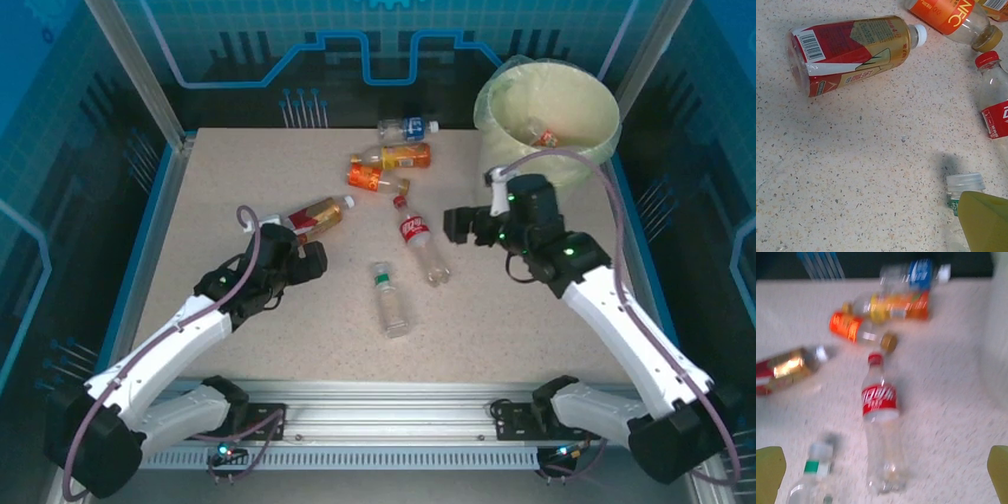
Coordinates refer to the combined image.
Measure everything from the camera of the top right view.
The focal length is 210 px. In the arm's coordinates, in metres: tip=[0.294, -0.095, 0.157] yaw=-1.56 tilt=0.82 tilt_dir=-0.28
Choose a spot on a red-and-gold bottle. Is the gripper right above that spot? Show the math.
Red-and-gold bottle: pixel (853, 52)
Going straight down, the gripper lands at: (818, 194)
Error right in the image ≈ 0.021 m
Error up in the image ≈ 0.142 m
Image right, in the arm's axes = (cos(yaw), sin(yaw)) = (cos(-1.56), sin(-1.56)) = (0.011, -1.000)
Image up, in the arm's axes = (-sin(yaw), cos(yaw)) = (1.000, 0.011)
Move = error right × image right + error up × image up = 0.021 × (0.011, -1.000) + 0.142 × (1.000, 0.011) = (0.142, -0.019) m
Target = tip + move = (0.294, -0.095) + (0.142, -0.019) = (0.436, -0.114) m
Distance to move = √(0.142² + (-0.019)²) = 0.143 m
Lined up (within 0.02 m)? 0.143 ≥ 0.02, so no
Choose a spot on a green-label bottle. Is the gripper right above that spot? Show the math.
Green-label bottle: pixel (966, 185)
Going straight down, the gripper lands at: (818, 194)
Error right in the image ≈ 0.162 m
Error up in the image ≈ 0.009 m
Image right, in the arm's axes = (cos(yaw), sin(yaw)) = (cos(-1.56), sin(-1.56)) = (0.011, -1.000)
Image up, in the arm's axes = (-sin(yaw), cos(yaw)) = (1.000, 0.011)
Move = error right × image right + error up × image up = 0.162 × (0.011, -1.000) + 0.009 × (1.000, 0.011) = (0.011, -0.162) m
Target = tip + move = (0.294, -0.095) + (0.011, -0.162) = (0.305, -0.257) m
Distance to move = √(0.011² + (-0.162)²) = 0.162 m
Lined up (within 0.02 m)? 0.162 ≥ 0.02, so no
